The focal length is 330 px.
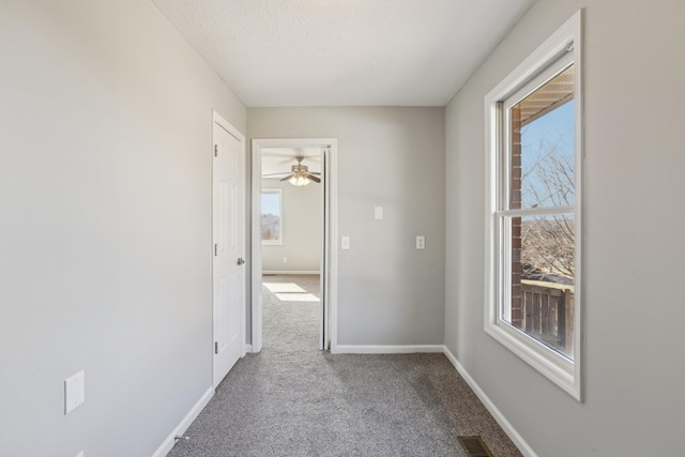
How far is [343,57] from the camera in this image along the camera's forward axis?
2.22 m

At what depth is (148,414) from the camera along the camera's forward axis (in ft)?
5.40

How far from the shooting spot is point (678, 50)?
3.17 ft

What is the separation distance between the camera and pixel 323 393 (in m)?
2.45

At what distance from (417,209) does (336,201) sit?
80 centimetres

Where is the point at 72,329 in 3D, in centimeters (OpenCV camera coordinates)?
(-98, 36, 118)

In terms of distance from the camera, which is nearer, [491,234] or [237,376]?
[491,234]

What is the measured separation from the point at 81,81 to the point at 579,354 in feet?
7.33

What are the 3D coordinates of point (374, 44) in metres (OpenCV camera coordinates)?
(0.20, -1.16, 2.05)

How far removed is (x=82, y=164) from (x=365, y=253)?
236 centimetres

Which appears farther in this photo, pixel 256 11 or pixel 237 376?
pixel 237 376

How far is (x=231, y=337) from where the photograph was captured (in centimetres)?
286

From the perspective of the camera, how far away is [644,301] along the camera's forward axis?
3.51 feet

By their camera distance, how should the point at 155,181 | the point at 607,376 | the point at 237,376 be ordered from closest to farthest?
the point at 607,376 → the point at 155,181 → the point at 237,376

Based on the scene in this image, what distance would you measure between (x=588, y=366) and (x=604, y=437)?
25 centimetres

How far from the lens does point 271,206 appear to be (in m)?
7.97

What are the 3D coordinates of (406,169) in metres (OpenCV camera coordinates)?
(0.62, -0.57, 3.18)

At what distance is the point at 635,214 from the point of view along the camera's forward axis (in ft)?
3.65

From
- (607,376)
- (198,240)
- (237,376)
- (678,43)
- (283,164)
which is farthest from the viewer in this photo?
(283,164)

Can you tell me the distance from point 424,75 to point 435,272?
177 cm

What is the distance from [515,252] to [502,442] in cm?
111

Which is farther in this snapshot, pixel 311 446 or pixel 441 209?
pixel 441 209

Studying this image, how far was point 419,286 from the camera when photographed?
3199 mm
